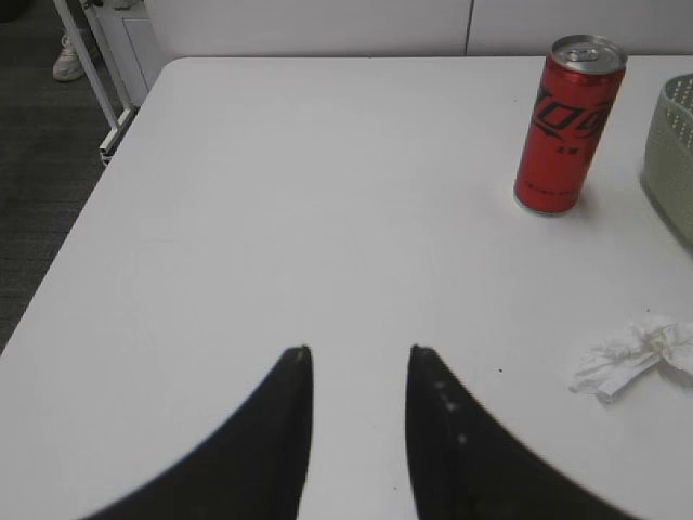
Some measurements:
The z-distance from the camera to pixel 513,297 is 40.2 cm.
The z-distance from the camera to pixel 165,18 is 64.9 cm.
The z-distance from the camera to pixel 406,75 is 62.3 cm.
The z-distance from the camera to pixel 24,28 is 228.7 cm.
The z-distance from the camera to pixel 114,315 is 41.3 cm.
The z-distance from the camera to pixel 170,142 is 55.8 cm.
